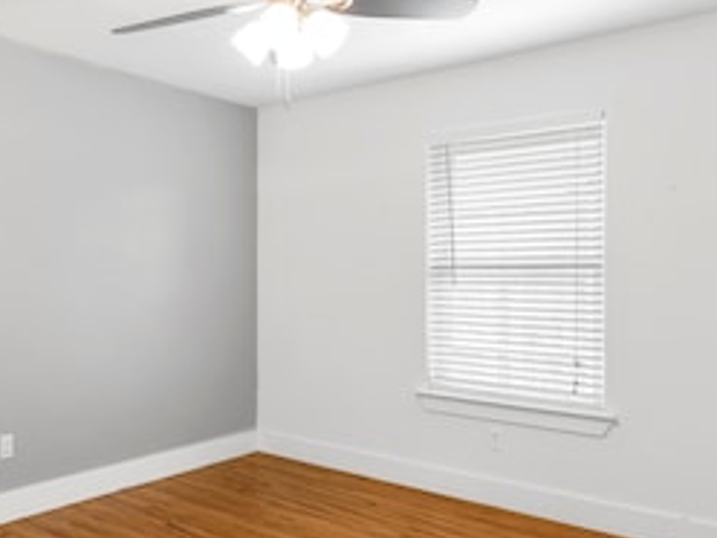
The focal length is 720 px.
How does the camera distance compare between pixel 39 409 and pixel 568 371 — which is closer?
pixel 39 409

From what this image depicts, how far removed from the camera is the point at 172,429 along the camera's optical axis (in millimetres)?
4471

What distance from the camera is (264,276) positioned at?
519 cm

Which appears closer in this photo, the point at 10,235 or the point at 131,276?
the point at 10,235

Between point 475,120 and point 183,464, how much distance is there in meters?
2.75

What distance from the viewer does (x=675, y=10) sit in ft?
12.4

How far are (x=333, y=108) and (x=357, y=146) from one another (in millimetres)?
329

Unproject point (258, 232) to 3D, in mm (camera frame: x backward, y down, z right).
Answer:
(-5210, -265, -761)

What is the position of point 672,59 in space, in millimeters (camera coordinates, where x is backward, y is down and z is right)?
(-3924, -999, 1395)

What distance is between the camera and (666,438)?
155 inches

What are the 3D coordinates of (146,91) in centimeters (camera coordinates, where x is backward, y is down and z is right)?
(-428, -111, -133)

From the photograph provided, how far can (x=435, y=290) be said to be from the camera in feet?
15.0

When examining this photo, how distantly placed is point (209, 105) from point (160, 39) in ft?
4.13

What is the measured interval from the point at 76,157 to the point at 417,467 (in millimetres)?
2726

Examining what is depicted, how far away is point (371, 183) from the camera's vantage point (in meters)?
4.76

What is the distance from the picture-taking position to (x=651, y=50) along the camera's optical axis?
3.97m

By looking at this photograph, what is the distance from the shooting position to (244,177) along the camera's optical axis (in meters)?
5.09

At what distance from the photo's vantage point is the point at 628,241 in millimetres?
4044

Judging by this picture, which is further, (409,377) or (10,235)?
(409,377)

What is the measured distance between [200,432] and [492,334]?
6.31 feet

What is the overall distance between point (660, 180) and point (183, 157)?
261 cm
